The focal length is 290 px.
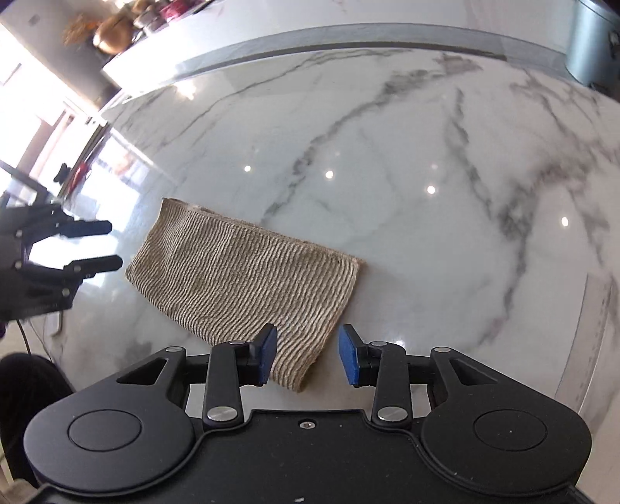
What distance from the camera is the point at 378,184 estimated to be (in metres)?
0.24

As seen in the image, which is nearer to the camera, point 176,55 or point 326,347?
point 326,347

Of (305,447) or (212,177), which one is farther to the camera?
(212,177)

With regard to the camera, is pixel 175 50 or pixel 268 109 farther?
pixel 175 50

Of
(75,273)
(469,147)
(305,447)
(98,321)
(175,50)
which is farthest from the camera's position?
(175,50)

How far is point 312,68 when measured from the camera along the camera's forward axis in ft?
1.08

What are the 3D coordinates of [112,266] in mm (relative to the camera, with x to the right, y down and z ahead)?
(-192, 6, 238)

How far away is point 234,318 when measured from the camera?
0.23 m

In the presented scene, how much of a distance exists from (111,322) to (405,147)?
1.261 feet

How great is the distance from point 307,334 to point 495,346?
139 mm

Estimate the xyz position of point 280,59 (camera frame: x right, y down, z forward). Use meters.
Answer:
(-0.043, -0.308, 0.365)

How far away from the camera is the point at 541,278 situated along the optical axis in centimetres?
16.7

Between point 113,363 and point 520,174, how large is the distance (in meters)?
0.47

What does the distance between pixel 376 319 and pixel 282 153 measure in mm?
191

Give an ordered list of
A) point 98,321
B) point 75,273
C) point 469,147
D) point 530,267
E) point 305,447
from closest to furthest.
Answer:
point 305,447 → point 530,267 → point 75,273 → point 469,147 → point 98,321

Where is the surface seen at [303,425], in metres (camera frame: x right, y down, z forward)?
(-0.001, 0.036, 0.056)

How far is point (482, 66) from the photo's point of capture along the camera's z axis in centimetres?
24.6

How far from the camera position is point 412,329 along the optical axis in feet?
0.63

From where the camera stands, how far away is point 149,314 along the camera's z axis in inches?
10.88

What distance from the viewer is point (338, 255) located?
225 millimetres

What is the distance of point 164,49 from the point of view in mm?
1378

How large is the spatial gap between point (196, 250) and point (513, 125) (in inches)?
13.51

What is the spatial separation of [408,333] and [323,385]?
0.234ft
